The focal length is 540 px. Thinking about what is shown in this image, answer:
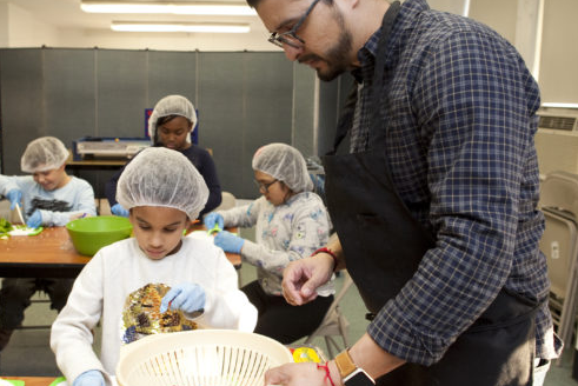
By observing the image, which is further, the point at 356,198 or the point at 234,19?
the point at 234,19

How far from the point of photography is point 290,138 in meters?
7.80

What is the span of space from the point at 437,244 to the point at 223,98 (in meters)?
7.02

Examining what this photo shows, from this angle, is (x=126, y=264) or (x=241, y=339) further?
(x=126, y=264)

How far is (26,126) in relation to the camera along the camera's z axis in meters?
7.32

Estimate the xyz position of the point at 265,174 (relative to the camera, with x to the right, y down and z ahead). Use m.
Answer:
(-0.13, -0.10, 2.84)

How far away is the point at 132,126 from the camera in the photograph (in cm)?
753

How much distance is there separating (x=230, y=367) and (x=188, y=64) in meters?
6.80

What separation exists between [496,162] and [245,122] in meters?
7.03

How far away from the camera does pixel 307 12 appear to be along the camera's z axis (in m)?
1.05

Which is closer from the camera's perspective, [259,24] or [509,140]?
[509,140]

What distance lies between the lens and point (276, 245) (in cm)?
284

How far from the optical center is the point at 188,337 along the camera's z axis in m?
1.24

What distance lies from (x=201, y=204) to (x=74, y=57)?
6.38 metres

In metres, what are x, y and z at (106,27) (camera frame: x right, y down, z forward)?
(-4.15, -3.77, 12.03)

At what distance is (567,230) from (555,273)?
1.06ft

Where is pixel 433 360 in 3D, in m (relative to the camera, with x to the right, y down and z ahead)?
(0.24, 0.28, 0.92)

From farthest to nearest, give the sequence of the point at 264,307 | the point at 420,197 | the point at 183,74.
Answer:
the point at 183,74 → the point at 264,307 → the point at 420,197

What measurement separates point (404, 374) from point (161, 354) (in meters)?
0.53

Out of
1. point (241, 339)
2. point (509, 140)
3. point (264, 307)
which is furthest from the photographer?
point (264, 307)

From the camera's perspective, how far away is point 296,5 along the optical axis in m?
1.05

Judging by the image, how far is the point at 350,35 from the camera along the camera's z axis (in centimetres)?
108

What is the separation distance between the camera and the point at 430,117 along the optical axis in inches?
35.8
